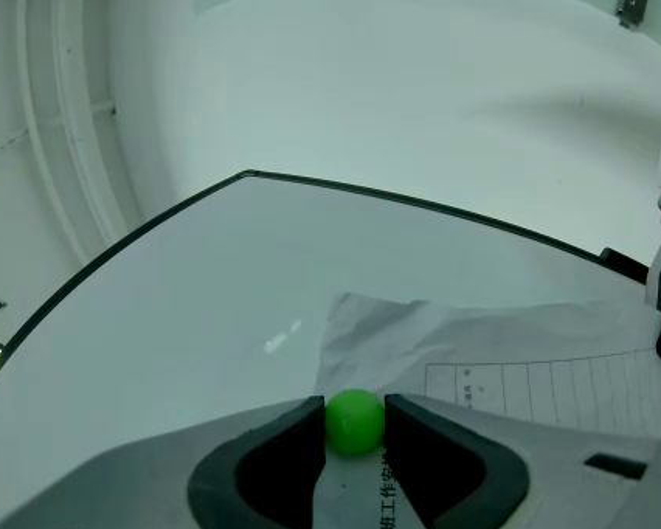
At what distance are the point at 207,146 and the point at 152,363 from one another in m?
1.229

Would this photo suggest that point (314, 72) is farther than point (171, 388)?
Yes

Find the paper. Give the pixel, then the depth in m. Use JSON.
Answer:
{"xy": [536, 371], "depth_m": 0.102}

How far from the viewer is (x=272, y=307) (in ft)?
0.477

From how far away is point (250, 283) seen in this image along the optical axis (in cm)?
16.4

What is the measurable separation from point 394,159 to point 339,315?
71.4 cm

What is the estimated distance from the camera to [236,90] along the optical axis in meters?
0.832

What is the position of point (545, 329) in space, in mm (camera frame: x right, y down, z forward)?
(152, 44, 123)

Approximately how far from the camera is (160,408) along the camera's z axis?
0.305ft

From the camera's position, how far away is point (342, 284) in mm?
162

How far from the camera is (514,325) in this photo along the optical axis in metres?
0.130

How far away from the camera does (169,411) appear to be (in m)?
0.092

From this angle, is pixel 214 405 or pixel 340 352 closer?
pixel 214 405

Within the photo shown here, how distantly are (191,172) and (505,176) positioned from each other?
1.431 m

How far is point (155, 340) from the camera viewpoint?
0.410ft

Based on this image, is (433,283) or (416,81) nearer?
(433,283)

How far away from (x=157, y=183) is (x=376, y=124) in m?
1.464

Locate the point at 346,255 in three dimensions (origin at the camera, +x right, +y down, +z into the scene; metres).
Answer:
(0.013, -0.008, 0.189)
